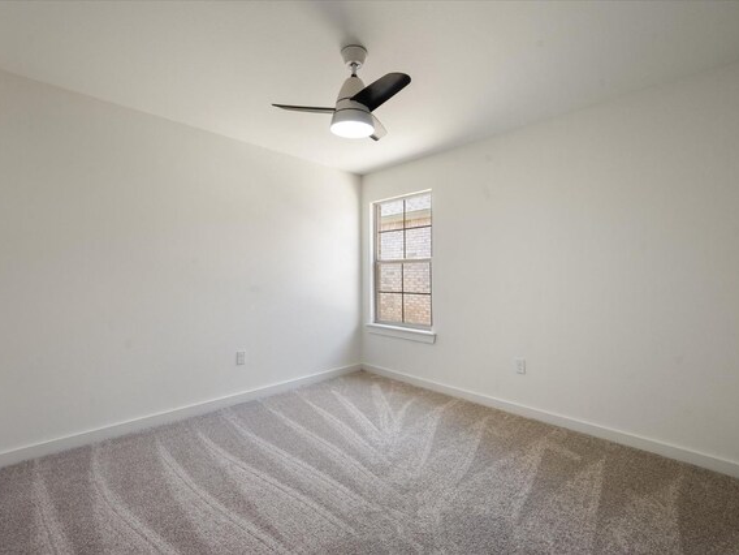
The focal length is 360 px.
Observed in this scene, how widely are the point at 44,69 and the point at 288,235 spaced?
6.86 ft

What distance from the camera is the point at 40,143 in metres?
2.32

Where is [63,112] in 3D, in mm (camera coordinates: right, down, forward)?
(-2058, -1105, 2386)

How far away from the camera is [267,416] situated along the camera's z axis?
302cm

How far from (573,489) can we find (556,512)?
0.28 m

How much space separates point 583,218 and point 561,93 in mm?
898

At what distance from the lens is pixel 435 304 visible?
3.74 meters

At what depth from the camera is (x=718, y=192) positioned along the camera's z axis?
2.24 meters

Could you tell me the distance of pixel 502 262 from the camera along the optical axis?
10.6 feet

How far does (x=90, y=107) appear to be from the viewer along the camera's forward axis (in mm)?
2492

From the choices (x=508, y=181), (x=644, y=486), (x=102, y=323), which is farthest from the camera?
(x=508, y=181)

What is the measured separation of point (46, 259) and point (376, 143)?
106 inches

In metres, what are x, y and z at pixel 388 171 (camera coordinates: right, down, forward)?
(0.21, -1.21, 4.15)

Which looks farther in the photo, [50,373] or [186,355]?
[186,355]

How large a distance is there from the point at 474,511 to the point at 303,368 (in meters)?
2.34

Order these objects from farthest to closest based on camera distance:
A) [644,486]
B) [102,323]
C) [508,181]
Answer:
[508,181], [102,323], [644,486]

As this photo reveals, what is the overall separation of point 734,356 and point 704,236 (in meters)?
0.73

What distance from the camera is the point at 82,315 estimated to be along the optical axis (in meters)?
2.49

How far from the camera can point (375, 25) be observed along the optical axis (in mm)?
1826

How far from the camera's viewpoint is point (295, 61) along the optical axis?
6.92ft

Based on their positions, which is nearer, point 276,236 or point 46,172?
point 46,172

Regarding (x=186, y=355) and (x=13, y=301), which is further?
(x=186, y=355)

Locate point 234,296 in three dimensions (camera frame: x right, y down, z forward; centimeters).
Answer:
(-124, 17, 331)
